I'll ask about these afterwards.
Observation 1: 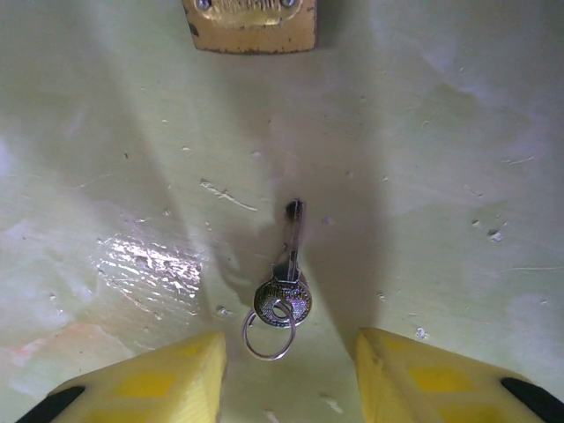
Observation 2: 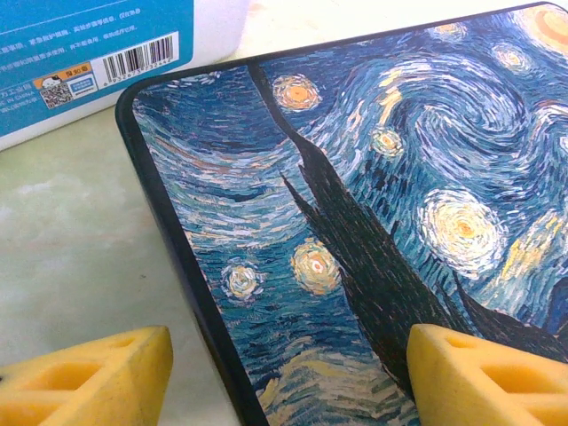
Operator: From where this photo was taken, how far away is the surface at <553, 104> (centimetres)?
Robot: Depth: 15.2 cm.
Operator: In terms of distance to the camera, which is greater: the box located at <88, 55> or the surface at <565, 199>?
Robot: The box located at <88, 55> is more distant.
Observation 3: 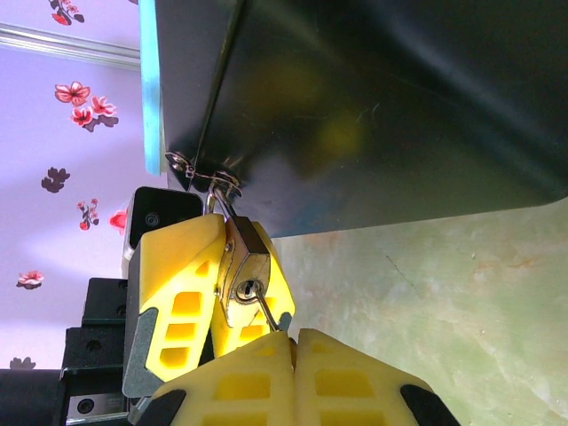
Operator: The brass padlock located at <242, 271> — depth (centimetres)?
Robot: Looks like 10.6 cm.
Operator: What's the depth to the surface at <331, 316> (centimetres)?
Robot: It's 31.5 cm away.
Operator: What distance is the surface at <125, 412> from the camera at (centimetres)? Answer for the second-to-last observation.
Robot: Depth: 6.9 cm.
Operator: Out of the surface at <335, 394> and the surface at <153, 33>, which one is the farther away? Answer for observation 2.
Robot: The surface at <153, 33> is farther.
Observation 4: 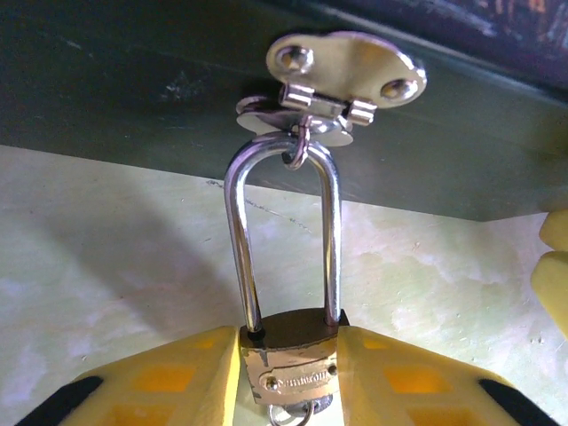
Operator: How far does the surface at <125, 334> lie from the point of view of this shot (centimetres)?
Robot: That's 10.2 cm.
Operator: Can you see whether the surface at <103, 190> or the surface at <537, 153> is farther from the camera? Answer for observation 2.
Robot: The surface at <103, 190>.
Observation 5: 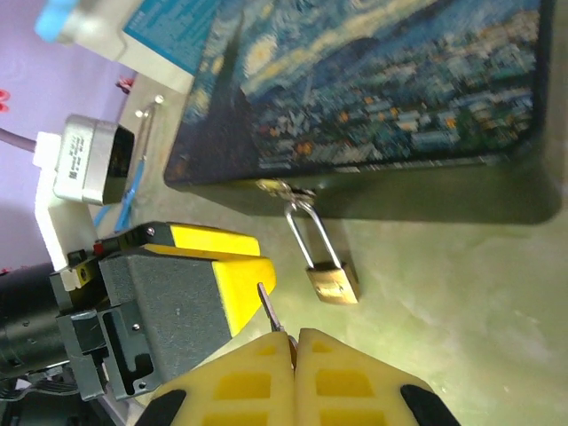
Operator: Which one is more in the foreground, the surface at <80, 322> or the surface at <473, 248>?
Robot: The surface at <80, 322> is the nearer one.
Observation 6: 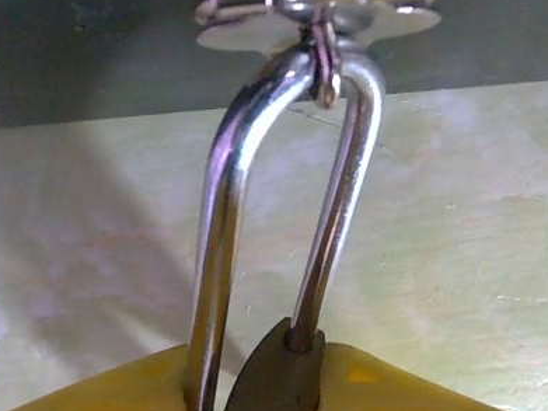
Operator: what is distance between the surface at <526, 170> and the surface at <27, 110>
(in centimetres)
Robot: Somewhere around 9.8 cm.
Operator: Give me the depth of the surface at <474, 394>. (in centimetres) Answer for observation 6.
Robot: Somewhere near 10.8 cm.
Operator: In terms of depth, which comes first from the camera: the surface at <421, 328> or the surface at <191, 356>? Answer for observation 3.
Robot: Going with the surface at <191, 356>.
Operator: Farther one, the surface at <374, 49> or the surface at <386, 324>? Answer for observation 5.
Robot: It would be the surface at <386, 324>.
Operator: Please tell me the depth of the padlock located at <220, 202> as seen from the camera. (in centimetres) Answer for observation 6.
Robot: Approximately 6.6 cm.
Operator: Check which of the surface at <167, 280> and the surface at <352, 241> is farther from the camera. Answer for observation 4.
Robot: The surface at <352, 241> is the more distant one.
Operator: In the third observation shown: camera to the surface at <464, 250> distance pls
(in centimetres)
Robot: Roughly 17.5 cm.
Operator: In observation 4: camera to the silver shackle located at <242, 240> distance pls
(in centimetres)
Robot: Around 8.5 cm.
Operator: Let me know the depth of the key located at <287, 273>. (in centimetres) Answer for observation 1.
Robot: Looks like 9.2 cm.
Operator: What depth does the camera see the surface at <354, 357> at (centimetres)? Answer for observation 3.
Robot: Roughly 7.4 cm from the viewpoint.
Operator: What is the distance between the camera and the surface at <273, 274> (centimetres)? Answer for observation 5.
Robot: Depth: 17.7 cm.
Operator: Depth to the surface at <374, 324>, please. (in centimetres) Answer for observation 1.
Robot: 9.2 cm.
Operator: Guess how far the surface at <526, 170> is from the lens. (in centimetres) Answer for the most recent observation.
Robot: Estimated at 10.6 cm.
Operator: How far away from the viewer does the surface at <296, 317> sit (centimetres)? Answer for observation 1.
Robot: Roughly 9.3 cm.
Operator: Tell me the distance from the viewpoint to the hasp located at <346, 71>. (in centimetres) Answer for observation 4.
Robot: Roughly 5.4 cm from the viewpoint.
